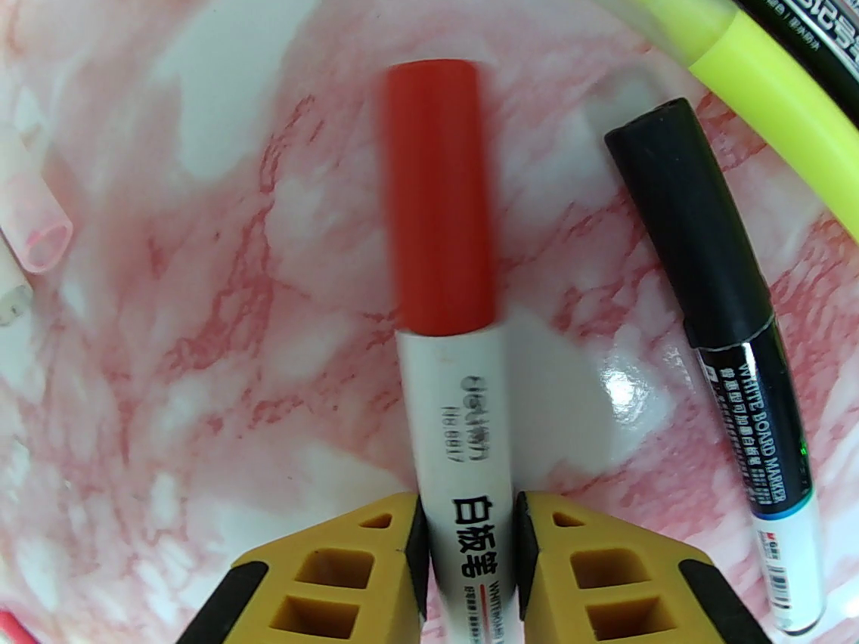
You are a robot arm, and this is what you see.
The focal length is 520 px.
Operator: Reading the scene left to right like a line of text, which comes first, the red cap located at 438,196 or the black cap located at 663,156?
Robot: The red cap.
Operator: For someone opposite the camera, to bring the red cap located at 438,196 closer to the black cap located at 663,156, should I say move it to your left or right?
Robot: Left.
